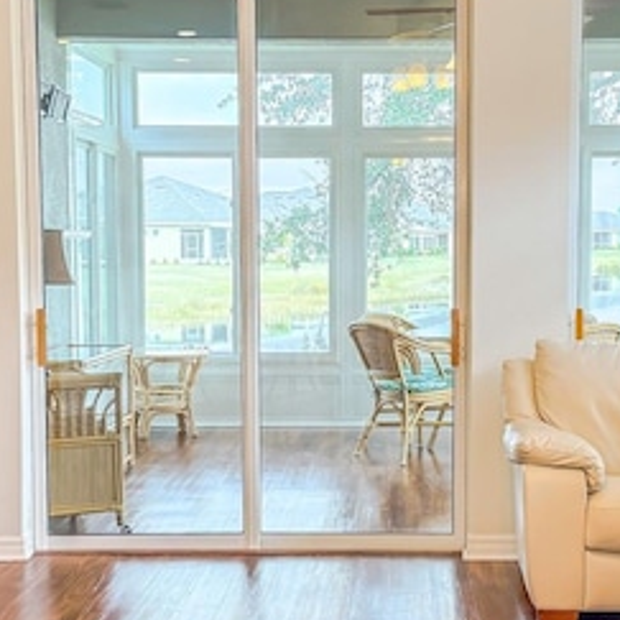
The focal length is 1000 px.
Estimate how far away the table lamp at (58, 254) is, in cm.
441.8
